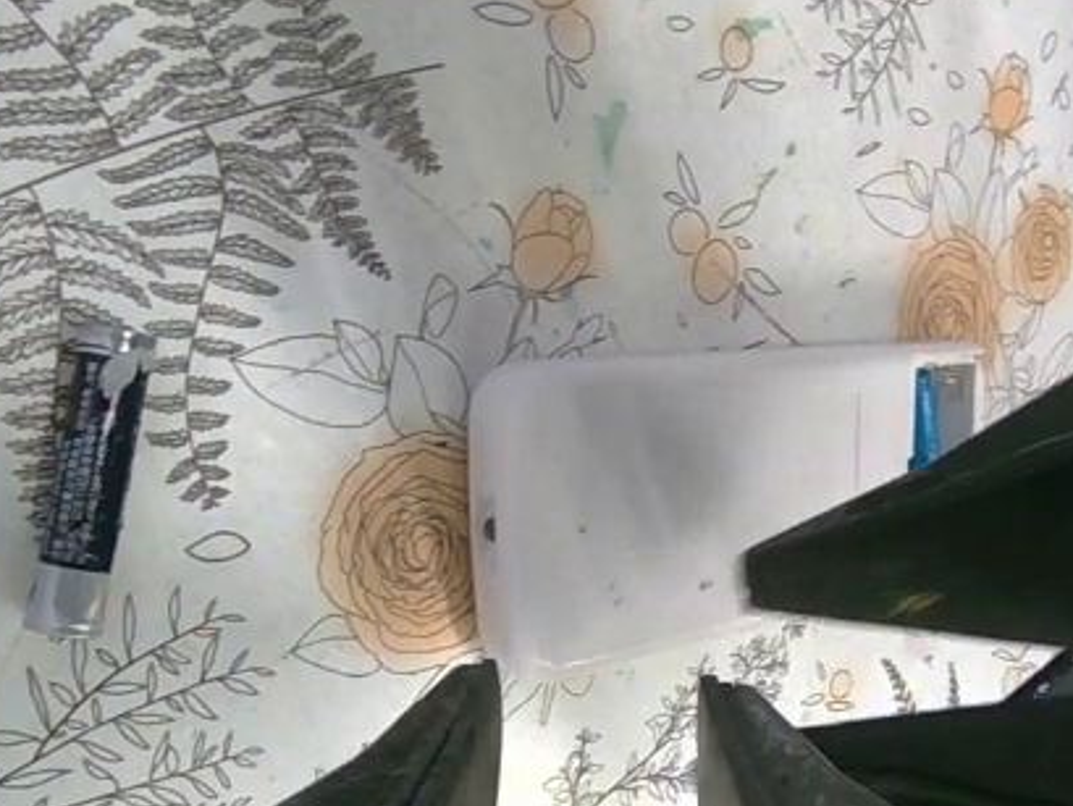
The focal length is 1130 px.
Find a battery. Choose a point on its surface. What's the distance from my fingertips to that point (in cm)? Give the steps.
Where the fingertips would meet: pixel (602, 708), depth ≈ 14.9 cm
Battery: pixel (108, 350), depth ≈ 14.7 cm
Forward = object depth - fingertip depth = 14.7 - 14.9 = -0.2 cm
Right of the fingertips ≈ -6.5 cm
Down from the fingertips ≈ -4.7 cm
Total distance = √(forward² + right² + down²) = √((-0.2)² + (-6.5)² + (-4.7)²) = 8.0 cm
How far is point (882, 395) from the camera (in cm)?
23.2
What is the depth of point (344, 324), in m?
0.18
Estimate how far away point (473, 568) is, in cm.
19.8
